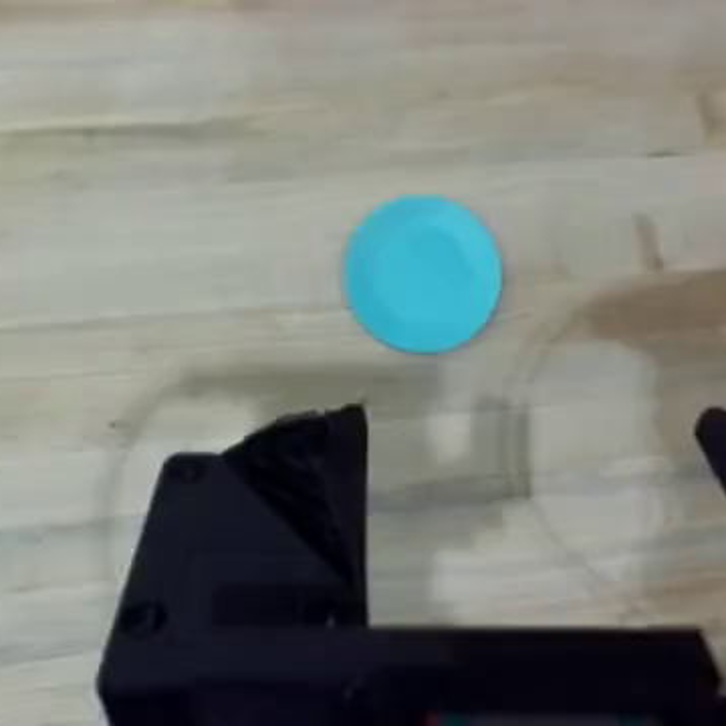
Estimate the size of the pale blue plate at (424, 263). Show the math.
Actual size ≈ 11.6 cm
Edges: (343, 274), (501, 274)
Size in pixels = 501 − 343 = 158 px
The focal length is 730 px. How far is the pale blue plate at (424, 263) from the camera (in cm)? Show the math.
Distance from the camera = focal length × actual size ÷ size in pixels = 730 × 11.6 ÷ 158 = 53.6 cm
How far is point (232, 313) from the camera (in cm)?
52.8
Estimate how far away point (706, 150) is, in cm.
56.7
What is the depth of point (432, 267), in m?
0.539
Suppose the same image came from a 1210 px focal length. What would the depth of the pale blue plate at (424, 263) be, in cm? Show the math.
Distance from the camera = focal length × actual size ÷ size in pixels = 1210 × 11.6 ÷ 158 = 88.8 cm
